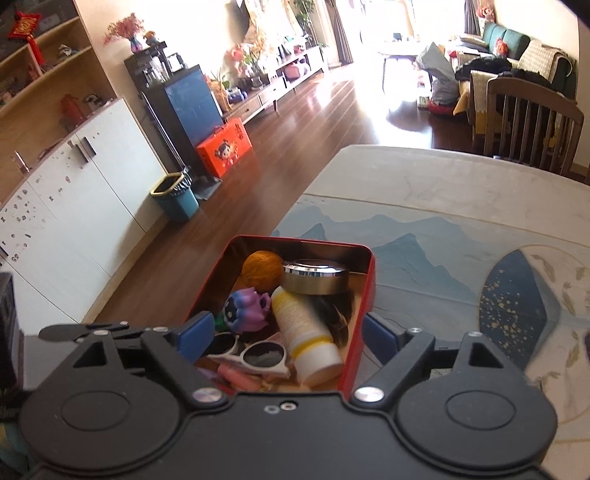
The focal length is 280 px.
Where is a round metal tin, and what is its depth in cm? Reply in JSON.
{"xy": [315, 279], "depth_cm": 26.8}
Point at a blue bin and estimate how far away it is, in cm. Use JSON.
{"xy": [177, 197], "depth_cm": 169.1}
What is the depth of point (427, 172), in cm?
42.5
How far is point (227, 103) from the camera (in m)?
2.19
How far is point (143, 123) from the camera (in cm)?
172.0
